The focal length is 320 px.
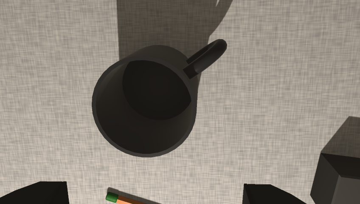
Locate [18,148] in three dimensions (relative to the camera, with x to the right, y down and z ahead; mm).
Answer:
(-172, 49, 338)

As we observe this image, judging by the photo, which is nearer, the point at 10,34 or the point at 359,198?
the point at 359,198

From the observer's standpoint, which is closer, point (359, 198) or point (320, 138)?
point (359, 198)

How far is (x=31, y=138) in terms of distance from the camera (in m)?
0.33

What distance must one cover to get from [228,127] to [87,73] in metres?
0.15

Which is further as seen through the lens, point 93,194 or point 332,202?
point 93,194

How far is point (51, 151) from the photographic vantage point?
336 millimetres

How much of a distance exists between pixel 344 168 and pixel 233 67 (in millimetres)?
135

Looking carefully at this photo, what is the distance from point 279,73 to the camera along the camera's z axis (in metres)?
0.30

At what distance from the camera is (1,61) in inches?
12.34

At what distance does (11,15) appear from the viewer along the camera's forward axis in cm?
30.1

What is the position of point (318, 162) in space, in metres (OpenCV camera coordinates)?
(0.138, 0.060, 0.316)

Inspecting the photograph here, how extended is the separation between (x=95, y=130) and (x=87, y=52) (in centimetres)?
7.9

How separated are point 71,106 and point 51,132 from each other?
3.6 cm

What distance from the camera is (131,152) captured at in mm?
238

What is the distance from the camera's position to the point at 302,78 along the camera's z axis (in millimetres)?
298

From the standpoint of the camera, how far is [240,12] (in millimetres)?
286
